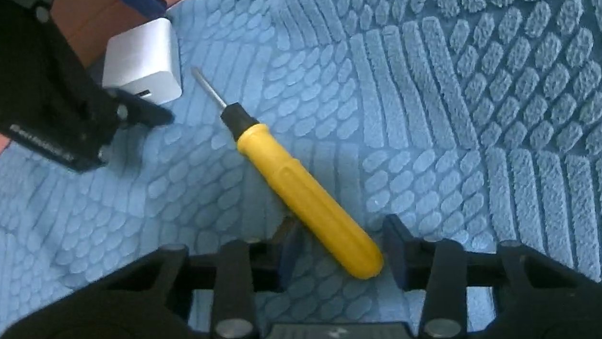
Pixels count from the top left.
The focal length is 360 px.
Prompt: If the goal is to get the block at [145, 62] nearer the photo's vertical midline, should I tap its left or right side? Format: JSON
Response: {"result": "left"}

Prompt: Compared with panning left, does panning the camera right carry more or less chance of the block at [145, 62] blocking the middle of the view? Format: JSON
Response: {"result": "less"}

